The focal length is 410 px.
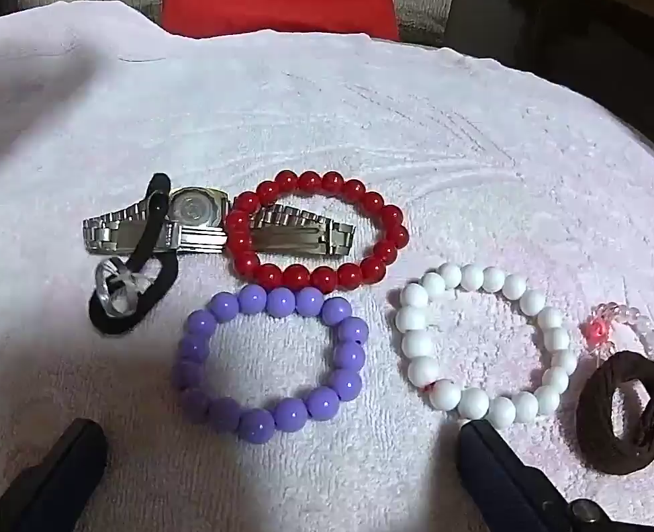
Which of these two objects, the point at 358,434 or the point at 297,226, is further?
the point at 297,226

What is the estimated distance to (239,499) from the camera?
8.9 centimetres

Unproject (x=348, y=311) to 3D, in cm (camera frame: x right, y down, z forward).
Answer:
(0.7, 1.4, 13.1)

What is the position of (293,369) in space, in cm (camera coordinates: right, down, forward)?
(-1.0, 3.0, 11.8)

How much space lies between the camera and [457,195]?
0.627 ft

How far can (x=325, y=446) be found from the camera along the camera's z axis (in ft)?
0.334

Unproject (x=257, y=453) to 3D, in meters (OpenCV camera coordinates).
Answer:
(-0.017, 0.048, 0.098)

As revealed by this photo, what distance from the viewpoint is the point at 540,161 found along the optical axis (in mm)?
250

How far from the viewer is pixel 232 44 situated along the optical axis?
0.391 metres

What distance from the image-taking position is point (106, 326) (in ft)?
0.385

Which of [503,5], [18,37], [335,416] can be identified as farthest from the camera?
[503,5]

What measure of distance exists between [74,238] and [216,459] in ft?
0.366

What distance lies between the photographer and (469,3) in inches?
30.87

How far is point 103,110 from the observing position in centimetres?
24.6

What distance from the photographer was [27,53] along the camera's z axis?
32.1 centimetres

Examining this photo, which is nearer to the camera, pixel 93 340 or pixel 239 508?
pixel 239 508

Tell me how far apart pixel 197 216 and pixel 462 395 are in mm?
112

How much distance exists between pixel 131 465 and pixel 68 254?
9.4cm

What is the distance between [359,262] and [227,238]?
48 mm

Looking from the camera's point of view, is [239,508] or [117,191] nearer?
[239,508]

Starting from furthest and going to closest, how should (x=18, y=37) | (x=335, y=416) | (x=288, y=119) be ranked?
(x=18, y=37), (x=288, y=119), (x=335, y=416)

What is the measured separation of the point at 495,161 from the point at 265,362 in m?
0.189

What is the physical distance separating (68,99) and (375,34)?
0.524 metres
